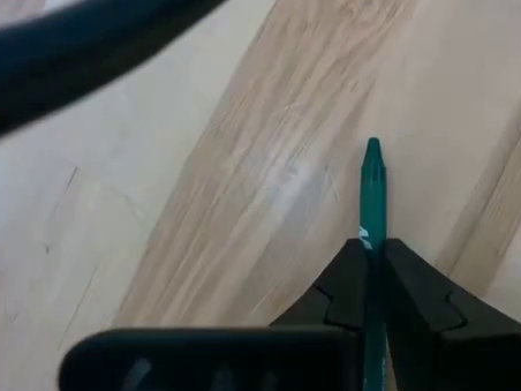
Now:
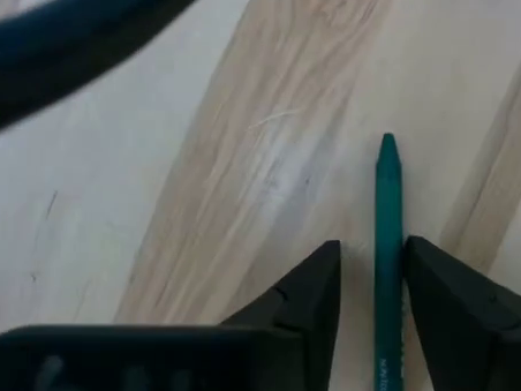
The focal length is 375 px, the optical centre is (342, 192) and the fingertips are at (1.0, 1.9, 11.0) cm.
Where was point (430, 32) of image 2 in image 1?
[452, 37]
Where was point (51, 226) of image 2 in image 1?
[69, 200]
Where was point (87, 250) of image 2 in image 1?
[103, 225]
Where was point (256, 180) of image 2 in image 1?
[276, 164]
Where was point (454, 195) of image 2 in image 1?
[467, 195]
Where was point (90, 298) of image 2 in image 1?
[102, 271]
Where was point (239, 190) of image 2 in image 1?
[259, 173]
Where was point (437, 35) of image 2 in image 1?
[458, 40]
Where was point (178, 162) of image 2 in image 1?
[200, 142]
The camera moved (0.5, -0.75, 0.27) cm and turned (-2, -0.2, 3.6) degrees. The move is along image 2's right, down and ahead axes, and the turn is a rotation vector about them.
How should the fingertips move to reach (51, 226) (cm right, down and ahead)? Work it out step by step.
Match in image 1: (69, 200)
Lens distortion: small
Corrected for the turn = (69, 200) rotated by (2, 0.2, -3.6) degrees = (72, 204)
Disparity in y = 204 - 226 = -22 px
Pixels from centre = 204 - 192 = 12 px
Depth = (focal length * move down - pixels from centre * move ahead) / disparity = (375 * (-0.75) - 12 * 0.27) / (-22) = (-281.25 - 3.24) / (-22) = -284.49 / (-22) = 12.9 cm
Right of the camera ≈ -10.2 cm
Down from the camera ≈ 1.2 cm
From the fingertips = (right, down, depth) - fingertips = (-10.2, 1.2, 12.9) - (1.0, 1.9, 11.0) = (-11.2, -0.7, 1.9) cm
Between the fingers? no
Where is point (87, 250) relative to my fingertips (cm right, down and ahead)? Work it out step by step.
Match in image 1: (103, 225)
Lens distortion: small
Corrected for the turn = (103, 225) rotated by (2, 0.2, -3.6) degrees = (108, 227)
Disparity in y = 227 - 250 = -23 px
Pixels from centre = 227 - 192 = 35 px
Depth = (focal length * move down - pixels from centre * move ahead) / disparity = (375 * (-0.75) - 35 * 0.27) / (-23) = (-281.25 - 9.45) / (-23) = -290.7 / (-23) = 12.6 cm
Right of the camera = (x - centre x) * depth / focal length = (87 - 342) * 12.6 / 375 = -8.6 cm
Down from the camera = (y - centre y) * depth / focal length = (250 - 192) * 12.6 / 375 = 1.9 cm
From the fingertips = (right, down, depth) - fingertips = (-8.6, 1.9, 12.6) - (1.0, 1.9, 11.0) = (-9.6, 0.0, 1.6) cm
Between the fingers? no
